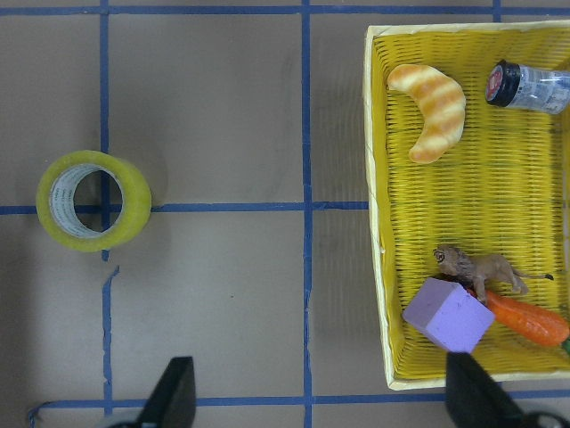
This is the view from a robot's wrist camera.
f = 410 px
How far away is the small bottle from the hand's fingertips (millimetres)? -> Roughly 423 mm.
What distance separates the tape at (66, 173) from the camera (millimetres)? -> Roughly 450 mm.
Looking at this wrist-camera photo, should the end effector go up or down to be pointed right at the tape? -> Up.
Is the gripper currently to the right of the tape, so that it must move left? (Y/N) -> Y.
